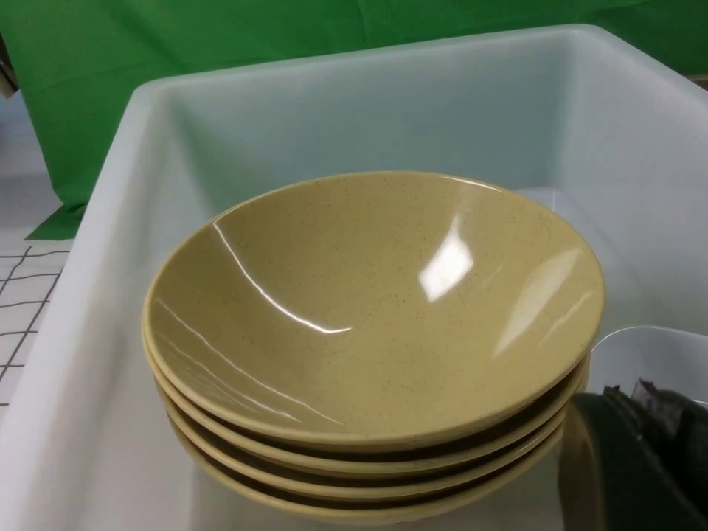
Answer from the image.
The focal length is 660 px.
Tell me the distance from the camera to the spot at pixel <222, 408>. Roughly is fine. 27 centimeters
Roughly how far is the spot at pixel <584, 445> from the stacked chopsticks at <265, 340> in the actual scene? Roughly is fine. Not in view
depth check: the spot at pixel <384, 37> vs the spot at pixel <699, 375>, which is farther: The spot at pixel <384, 37>
